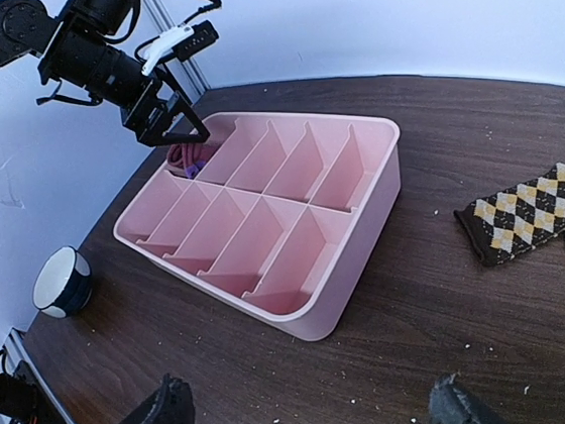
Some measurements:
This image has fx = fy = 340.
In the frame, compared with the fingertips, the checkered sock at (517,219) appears higher.
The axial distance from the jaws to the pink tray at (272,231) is 0.281 metres.
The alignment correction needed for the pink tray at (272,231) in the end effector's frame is 0.037 metres to the left and 0.084 metres down.
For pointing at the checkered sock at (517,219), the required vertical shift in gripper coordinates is down.
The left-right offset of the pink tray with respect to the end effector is 0.037 metres to the left.
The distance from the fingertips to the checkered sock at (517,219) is 0.308 metres.
